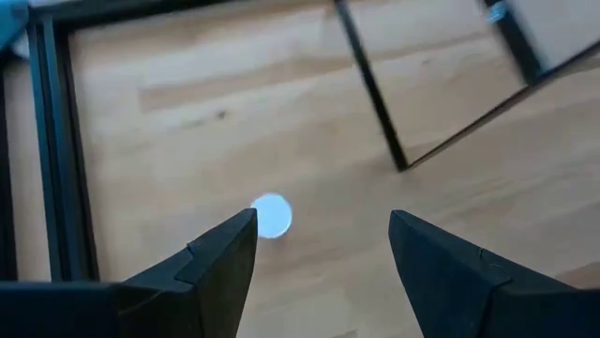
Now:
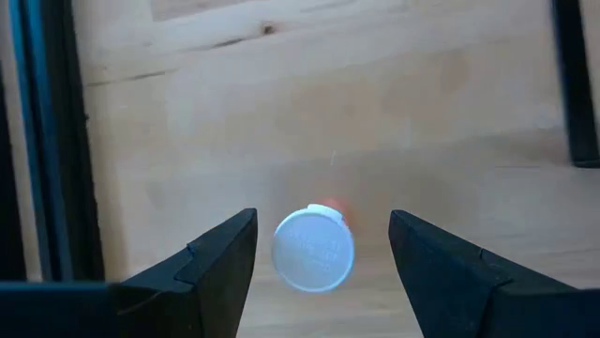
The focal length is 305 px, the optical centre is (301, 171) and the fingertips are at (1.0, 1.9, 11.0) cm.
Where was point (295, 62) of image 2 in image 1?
[241, 132]
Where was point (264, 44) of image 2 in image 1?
[219, 124]
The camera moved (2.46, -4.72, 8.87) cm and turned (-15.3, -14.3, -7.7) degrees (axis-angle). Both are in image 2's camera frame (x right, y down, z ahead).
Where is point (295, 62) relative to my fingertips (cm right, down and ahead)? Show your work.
In image 1: (241, 132)
Lens distortion: small
Without the rotation = (241, 132) rotated by (15.3, 14.3, 7.7) degrees = (328, 42)
Parallax in x = 328 − 295 = 33 px
Pixels from centre = 328 − 301 = 27 px
Depth = (focal length × move right − pixels from centre × move ahead) / parallax = (305 × 2.46 − 27 × 8.87) / 33 = (750.3 − 239.49) / 33 = 510.81 / 33 = 15.5 cm
Right of the camera = (x − centre x) × depth / focal length = (295 − 301) × 15.5 / 305 = -0.3 cm
Down from the camera = (y − centre y) × depth / focal length = (62 − 171) × 15.5 / 305 = -5.5 cm
Offset = (right, down, depth) − fingertips = (-0.3, -5.5, 15.5) − (1.0, 1.9, 11.0) = (-1.3, -7.4, 4.5) cm
If I closed now, would that point be between the fingertips? no
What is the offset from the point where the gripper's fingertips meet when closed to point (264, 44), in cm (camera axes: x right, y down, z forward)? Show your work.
In image 1: (219, 124)
Lens distortion: small
Without the rotation = (219, 124) rotated by (15.3, 14.3, 7.7) degrees = (307, 32)
Parallax in x = 307 − 264 = 43 px
Pixels from centre = 307 − 301 = 6 px
Depth = (focal length × move right − pixels from centre × move ahead) / parallax = (305 × 2.46 − 6 × 8.87) / 43 = (750.3 − 53.22) / 43 = 697.08 / 43 = 16.2 cm
Right of the camera = (x − centre x) × depth / focal length = (264 − 301) × 16.2 / 305 = -2.0 cm
Down from the camera = (y − centre y) × depth / focal length = (44 − 171) × 16.2 / 305 = -6.7 cm
Offset = (right, down, depth) − fingertips = (-2.0, -6.7, 16.2) − (1.0, 1.9, 11.0) = (-3.0, -8.6, 5.2) cm
If I closed now, would that point be between the fingertips? no
